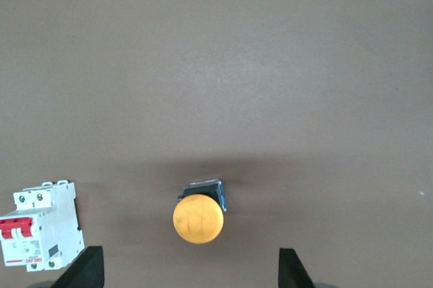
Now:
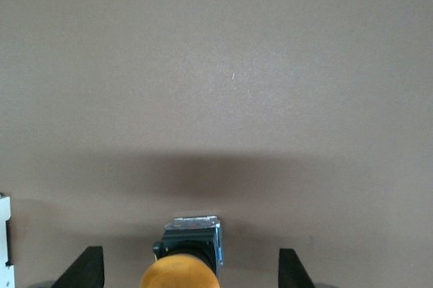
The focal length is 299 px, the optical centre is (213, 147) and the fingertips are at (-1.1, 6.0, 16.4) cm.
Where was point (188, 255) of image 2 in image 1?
[200, 194]
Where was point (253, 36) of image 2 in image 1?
[229, 51]
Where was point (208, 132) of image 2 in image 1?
[206, 120]
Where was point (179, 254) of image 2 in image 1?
[195, 194]
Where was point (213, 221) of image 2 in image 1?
[216, 181]
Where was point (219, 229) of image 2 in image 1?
[221, 185]
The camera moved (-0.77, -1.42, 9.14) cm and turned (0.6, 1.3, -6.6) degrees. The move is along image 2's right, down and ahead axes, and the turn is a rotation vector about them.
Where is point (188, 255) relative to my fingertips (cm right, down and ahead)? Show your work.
Match in image 1: (200, 194)
Lens distortion: small
With the camera's turn undone = (200, 194) rotated by (-0.6, -1.3, 6.6) degrees = (188, 195)
Disparity in y = 195 - 255 = -60 px
Pixels from centre = 195 - 147 = 48 px
Depth = (focal length * move down - pixels from centre * move ahead) / disparity = (299 * (-1.42) - 48 * 9.14) / (-60) = (-424.58 - 438.72) / (-60) = -863.3 / (-60) = 14.4 cm
Right of the camera = (x - centre x) * depth / focal length = (188 - 213) * 14.4 / 299 = -1.2 cm
Down from the camera = (y - centre y) * depth / focal length = (255 - 147) * 14.4 / 299 = 5.2 cm
Offset = (right, down, depth) - fingertips = (-1.2, 5.2, 14.4) - (-1.1, 6.0, 16.4) = (-0.1, -0.8, -2.0) cm
Is that point where the fingertips would close? yes
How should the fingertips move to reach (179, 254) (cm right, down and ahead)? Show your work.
Match in image 1: (195, 194)
Lens distortion: small
With the camera's turn undone = (195, 194) rotated by (-0.6, -1.3, 6.6) degrees = (183, 195)
Disparity in y = 195 - 254 = -59 px
Pixels from centre = 195 - 147 = 48 px
Depth = (focal length * move down - pixels from centre * move ahead) / disparity = (299 * (-1.42) - 48 * 9.14) / (-59) = (-424.58 - 438.72) / (-59) = -863.3 / (-59) = 14.6 cm
Right of the camera = (x - centre x) * depth / focal length = (179 - 213) * 14.6 / 299 = -1.7 cm
Down from the camera = (y - centre y) * depth / focal length = (254 - 147) * 14.6 / 299 = 5.2 cm
Offset = (right, down, depth) - fingertips = (-1.7, 5.2, 14.6) - (-1.1, 6.0, 16.4) = (-0.6, -0.8, -1.8) cm
Is that point where the fingertips would close? yes
